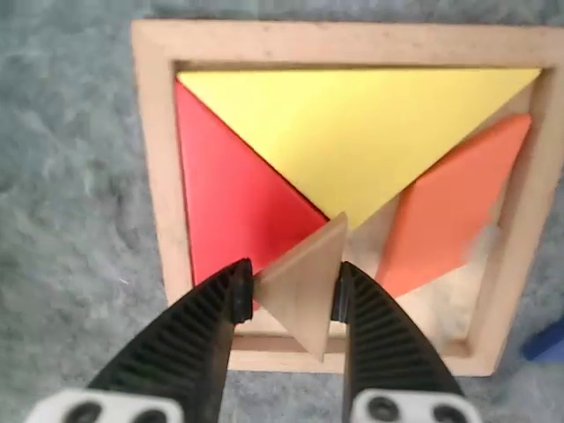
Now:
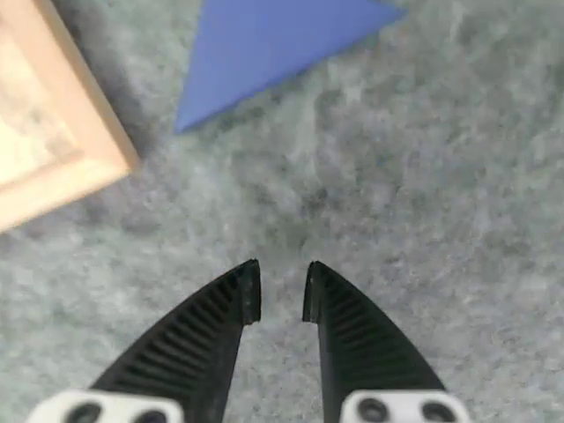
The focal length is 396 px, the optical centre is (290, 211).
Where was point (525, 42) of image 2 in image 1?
out of view
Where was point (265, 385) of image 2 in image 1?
out of view
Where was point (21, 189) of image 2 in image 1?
hidden
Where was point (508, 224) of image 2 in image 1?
out of view
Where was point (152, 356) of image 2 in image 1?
on the gripper
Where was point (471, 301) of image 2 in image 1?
out of view
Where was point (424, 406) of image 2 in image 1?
on the gripper
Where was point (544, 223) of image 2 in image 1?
out of view
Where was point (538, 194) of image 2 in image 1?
out of view
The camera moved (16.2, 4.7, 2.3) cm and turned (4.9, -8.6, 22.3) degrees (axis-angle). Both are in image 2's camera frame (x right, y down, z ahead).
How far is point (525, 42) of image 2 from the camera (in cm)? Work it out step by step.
Match in image 1: out of view, so can't triangulate
Depth: about 10.8 cm
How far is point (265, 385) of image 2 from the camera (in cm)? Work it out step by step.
Match in image 1: out of view, so can't triangulate
Depth: about 14.9 cm
